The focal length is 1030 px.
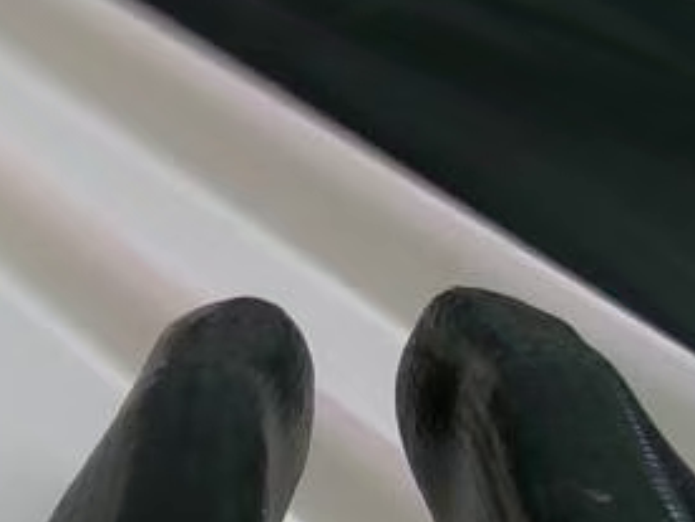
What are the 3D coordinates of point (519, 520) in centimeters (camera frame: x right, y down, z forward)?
(1.1, 1.7, 6.7)

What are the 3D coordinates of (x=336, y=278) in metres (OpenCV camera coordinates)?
(-0.002, 0.003, 0.191)

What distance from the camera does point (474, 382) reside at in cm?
8.0

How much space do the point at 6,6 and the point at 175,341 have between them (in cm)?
16.4

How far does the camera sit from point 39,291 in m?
0.171

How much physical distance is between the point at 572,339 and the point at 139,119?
14.2 centimetres

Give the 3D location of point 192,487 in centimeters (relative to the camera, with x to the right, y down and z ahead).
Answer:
(-1.0, 1.4, 6.4)

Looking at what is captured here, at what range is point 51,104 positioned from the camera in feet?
0.674

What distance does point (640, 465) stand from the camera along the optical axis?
6.7 centimetres

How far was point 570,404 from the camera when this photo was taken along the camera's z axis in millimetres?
72

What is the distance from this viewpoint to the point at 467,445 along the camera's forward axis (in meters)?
0.079

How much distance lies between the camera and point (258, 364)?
8.1cm

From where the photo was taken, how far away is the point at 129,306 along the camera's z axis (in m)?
0.170

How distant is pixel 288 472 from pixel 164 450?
1.7 centimetres

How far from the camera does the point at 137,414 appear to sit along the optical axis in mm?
72
